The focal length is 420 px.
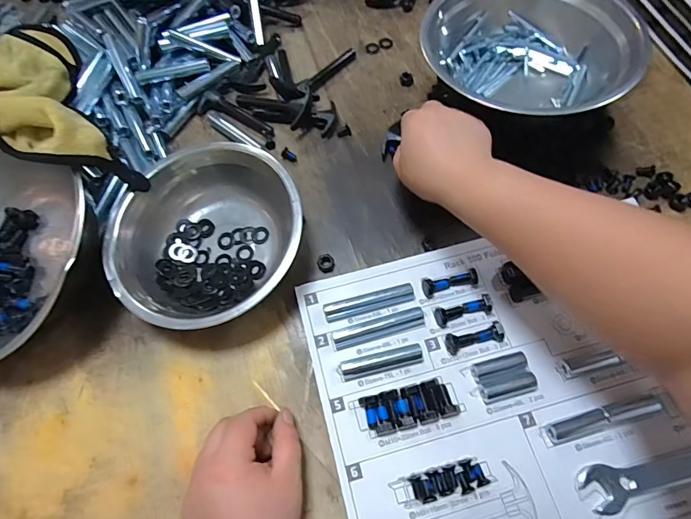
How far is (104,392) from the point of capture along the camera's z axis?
15.36 inches

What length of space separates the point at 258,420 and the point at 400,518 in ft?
0.46

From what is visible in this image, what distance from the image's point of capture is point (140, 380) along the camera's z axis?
392mm

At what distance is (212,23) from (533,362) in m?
0.55

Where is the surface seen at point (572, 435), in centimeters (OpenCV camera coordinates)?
(19.4, 15.0, 35.5)

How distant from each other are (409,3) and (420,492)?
23.71 inches

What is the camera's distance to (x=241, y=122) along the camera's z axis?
0.51m

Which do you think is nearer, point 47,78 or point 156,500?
point 156,500

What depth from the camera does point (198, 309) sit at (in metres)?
0.41

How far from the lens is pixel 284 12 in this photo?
1.929 feet

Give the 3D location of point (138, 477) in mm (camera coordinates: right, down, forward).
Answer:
(-179, 189, 360)

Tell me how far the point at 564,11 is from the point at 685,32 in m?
0.19

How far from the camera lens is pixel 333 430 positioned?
14.31 inches

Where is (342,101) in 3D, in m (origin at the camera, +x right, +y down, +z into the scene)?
(-0.004, -0.200, 0.527)

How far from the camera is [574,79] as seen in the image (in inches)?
18.05

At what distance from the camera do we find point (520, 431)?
0.36m

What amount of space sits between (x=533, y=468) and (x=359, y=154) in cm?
35.9

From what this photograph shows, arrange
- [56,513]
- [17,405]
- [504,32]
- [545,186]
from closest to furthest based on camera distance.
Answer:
[545,186], [56,513], [17,405], [504,32]

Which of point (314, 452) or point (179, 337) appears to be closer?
point (314, 452)

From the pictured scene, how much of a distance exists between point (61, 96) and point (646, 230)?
55.8cm

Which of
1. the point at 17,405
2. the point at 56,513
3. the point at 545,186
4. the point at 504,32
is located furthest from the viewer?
the point at 504,32

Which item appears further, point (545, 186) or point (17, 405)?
point (17, 405)

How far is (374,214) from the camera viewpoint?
0.46 meters
